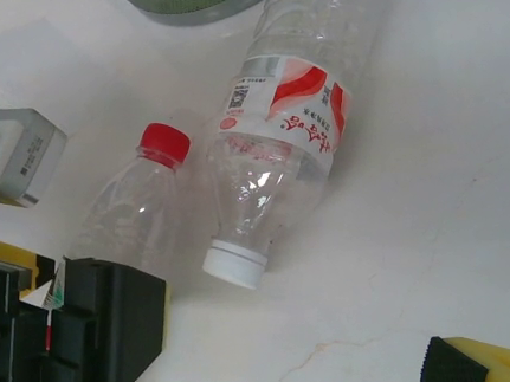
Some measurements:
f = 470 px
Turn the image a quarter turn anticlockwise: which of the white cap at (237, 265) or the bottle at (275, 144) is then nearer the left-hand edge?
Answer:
The bottle
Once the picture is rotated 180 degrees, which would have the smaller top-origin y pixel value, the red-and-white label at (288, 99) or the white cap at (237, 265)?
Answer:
The white cap
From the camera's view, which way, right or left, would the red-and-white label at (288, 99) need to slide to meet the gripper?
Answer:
Left
